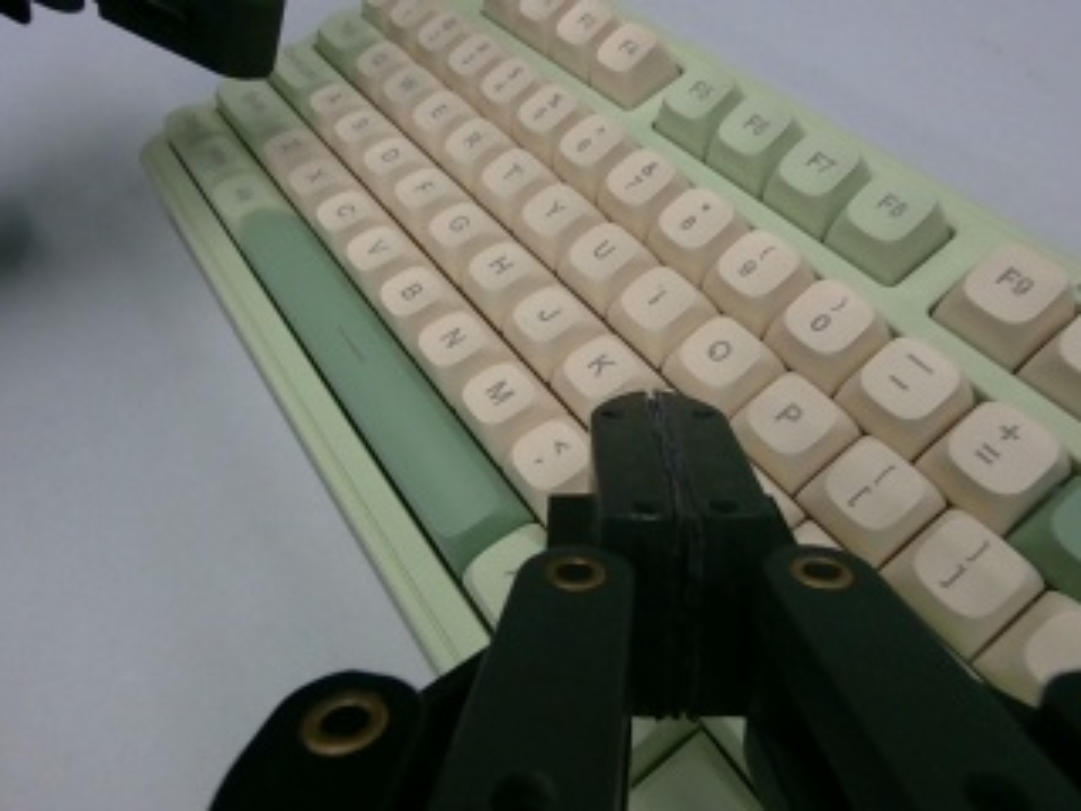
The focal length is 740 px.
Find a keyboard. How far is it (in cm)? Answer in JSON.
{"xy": [521, 221], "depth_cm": 17.5}
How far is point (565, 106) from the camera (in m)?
0.187
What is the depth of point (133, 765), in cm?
15.0
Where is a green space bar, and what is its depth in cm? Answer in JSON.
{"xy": [454, 491], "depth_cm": 14.0}
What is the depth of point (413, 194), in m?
0.186
